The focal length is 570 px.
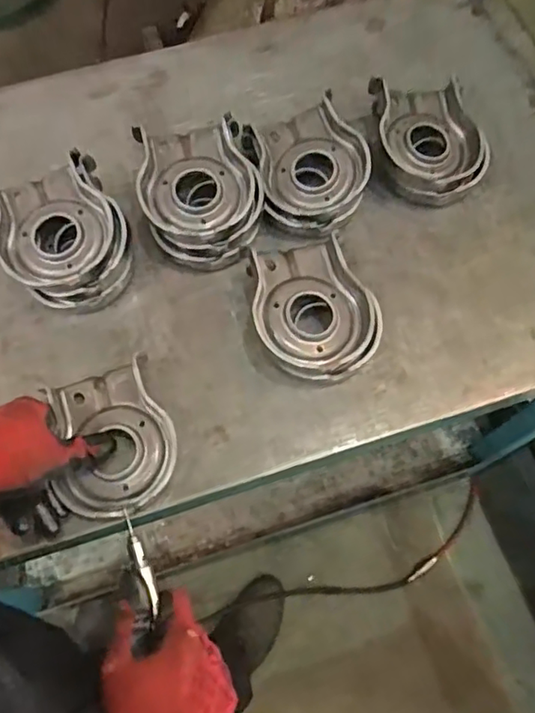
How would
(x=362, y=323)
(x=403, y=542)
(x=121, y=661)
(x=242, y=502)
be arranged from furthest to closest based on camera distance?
(x=403, y=542)
(x=242, y=502)
(x=362, y=323)
(x=121, y=661)

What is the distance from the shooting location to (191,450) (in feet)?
1.566

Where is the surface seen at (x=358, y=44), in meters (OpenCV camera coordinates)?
(0.101, -0.346, 0.631)

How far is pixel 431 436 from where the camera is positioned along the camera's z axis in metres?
1.064

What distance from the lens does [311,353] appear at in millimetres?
480

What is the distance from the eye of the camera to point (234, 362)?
0.502 metres

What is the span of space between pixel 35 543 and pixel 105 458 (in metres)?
0.085

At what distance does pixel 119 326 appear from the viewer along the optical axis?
0.523m

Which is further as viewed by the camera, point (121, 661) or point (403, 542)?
point (403, 542)

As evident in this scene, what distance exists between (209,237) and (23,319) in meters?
0.191

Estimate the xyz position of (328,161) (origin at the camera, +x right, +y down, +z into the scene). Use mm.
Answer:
(60, -193, 562)

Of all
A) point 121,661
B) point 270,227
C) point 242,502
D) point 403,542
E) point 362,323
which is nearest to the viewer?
point 121,661

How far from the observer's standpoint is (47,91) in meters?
0.628

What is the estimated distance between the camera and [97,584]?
1.015m

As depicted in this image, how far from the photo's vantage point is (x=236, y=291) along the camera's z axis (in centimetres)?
52.7

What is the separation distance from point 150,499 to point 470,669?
0.865m

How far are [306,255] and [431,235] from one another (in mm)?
125

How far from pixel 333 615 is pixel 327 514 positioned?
236 millimetres

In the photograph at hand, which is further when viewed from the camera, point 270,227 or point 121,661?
point 270,227

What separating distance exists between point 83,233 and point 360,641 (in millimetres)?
948

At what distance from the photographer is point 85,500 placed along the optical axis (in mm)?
448

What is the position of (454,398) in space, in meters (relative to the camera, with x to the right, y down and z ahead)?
(0.161, 0.036, 0.490)

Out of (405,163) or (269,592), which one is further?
(269,592)
